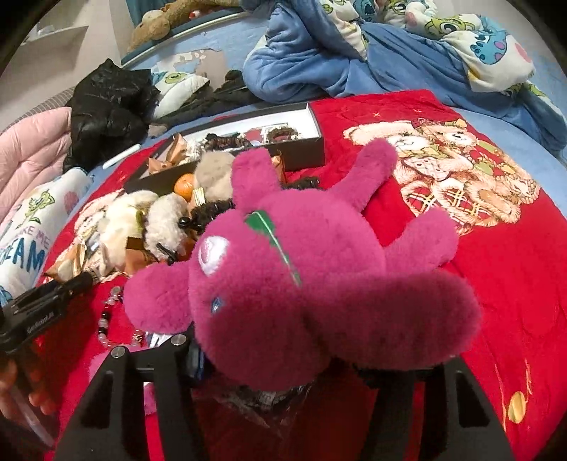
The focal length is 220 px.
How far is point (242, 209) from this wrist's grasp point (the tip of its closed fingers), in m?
0.062

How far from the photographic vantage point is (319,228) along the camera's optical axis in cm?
7.9

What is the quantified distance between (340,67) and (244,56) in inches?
23.85

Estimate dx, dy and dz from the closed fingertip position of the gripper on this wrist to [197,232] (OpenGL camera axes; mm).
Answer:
(-67, 43, -29)

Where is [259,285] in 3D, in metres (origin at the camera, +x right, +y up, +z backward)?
(-0.008, -0.015, -0.071)

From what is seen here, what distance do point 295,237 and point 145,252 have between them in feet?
0.484

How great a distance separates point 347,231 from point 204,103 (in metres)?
0.880

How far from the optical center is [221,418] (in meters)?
0.088

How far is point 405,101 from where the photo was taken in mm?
394

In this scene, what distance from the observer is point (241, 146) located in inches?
11.78

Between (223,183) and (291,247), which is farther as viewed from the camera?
(223,183)

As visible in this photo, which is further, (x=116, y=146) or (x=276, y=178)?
(x=116, y=146)

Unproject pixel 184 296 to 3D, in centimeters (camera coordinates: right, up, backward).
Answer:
(-5.2, -2.9, -10.5)

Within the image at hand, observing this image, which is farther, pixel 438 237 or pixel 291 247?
pixel 438 237

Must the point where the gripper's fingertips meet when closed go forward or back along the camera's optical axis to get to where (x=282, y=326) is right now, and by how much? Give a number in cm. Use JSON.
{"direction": "back", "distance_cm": 6.2}

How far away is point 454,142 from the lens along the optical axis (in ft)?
0.795

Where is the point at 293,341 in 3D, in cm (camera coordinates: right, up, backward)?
(0.3, -3.3, -6.7)

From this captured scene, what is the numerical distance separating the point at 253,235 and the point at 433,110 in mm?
545

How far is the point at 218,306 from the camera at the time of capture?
0.072 m

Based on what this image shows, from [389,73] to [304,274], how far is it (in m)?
0.706

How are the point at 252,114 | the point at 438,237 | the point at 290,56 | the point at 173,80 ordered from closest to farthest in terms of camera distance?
the point at 438,237
the point at 252,114
the point at 290,56
the point at 173,80

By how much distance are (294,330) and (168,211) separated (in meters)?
0.137

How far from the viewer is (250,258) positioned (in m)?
0.076

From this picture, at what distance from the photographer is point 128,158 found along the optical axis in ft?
1.642

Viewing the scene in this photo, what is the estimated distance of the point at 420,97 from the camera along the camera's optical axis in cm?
39.3

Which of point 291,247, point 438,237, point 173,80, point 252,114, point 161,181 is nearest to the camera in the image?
point 291,247

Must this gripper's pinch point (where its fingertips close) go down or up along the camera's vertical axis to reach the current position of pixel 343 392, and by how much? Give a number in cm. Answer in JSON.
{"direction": "down", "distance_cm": 4.2}
